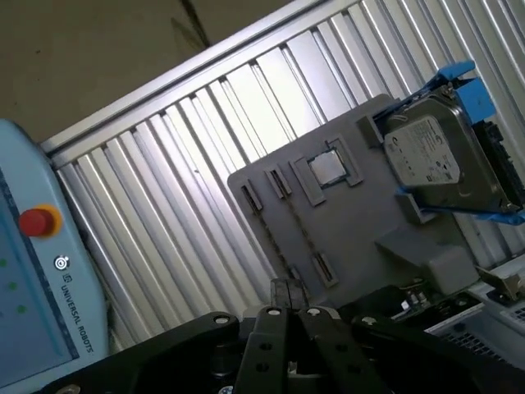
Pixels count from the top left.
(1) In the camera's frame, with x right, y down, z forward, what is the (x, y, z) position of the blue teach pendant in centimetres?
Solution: [-24.9, 9.7, 35.5]
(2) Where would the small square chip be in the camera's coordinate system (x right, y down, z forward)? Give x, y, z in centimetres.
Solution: [7.5, -3.6, 35.5]
